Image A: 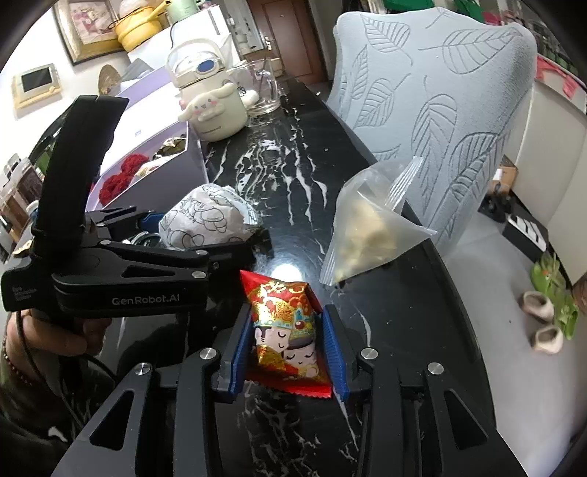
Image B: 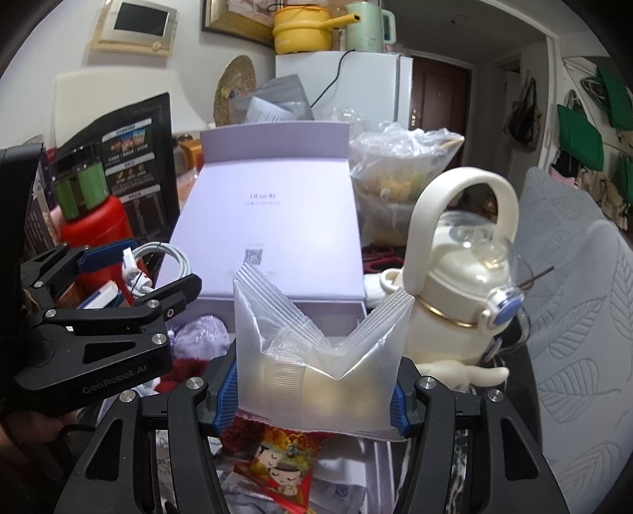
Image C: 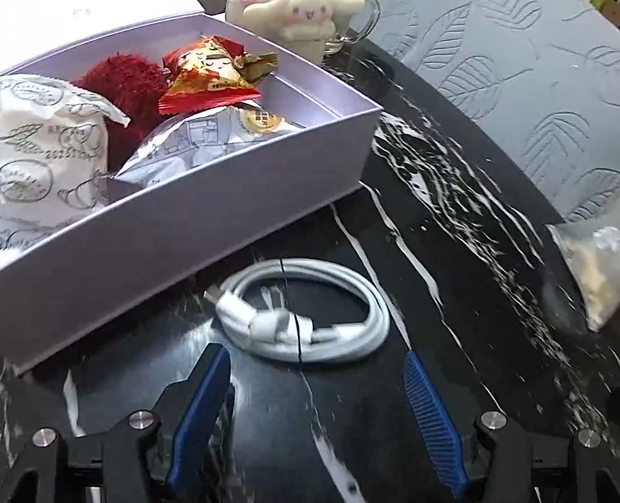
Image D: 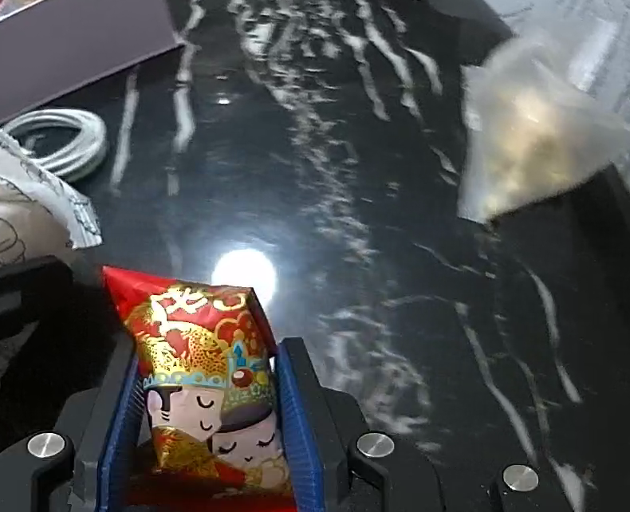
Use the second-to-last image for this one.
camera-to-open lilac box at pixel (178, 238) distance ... 5.5 inches
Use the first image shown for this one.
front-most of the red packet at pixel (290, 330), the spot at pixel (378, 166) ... the red packet at pixel (290, 330)
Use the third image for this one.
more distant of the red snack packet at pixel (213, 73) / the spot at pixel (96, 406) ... the red snack packet at pixel (213, 73)
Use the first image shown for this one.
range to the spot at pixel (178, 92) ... 10.6 inches
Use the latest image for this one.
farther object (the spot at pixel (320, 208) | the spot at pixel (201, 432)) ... the spot at pixel (320, 208)
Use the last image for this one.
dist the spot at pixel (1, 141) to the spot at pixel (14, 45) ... 4.5 inches
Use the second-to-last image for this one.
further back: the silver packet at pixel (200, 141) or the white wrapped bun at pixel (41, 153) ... the silver packet
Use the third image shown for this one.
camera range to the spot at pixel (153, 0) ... 9.5 inches
